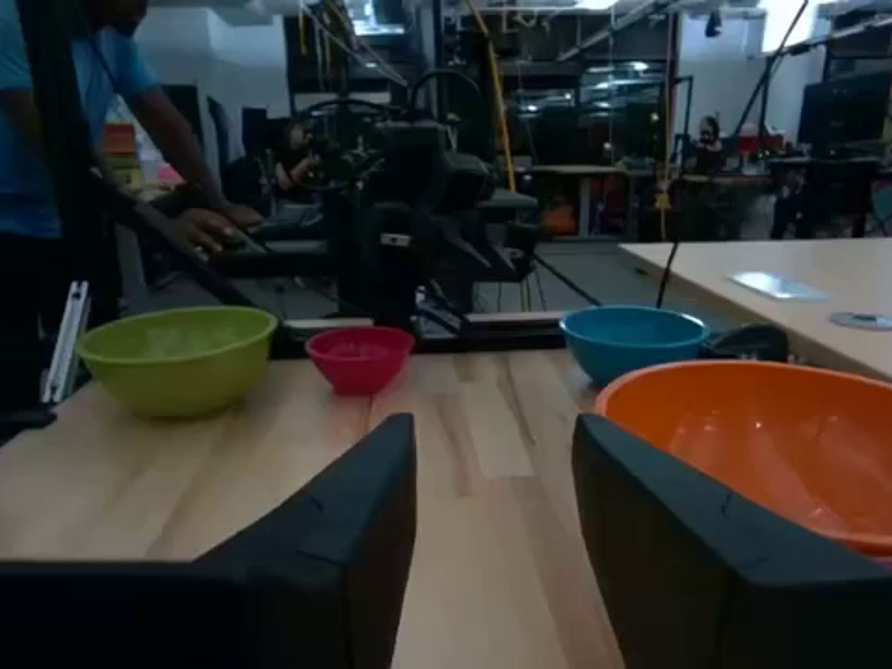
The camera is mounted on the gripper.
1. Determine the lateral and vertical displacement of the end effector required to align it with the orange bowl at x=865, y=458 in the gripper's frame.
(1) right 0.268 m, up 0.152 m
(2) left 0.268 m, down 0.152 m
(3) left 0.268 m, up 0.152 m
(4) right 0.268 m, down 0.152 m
(4)
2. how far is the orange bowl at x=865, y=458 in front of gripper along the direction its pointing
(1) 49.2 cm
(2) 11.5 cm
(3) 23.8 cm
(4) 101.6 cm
(3)
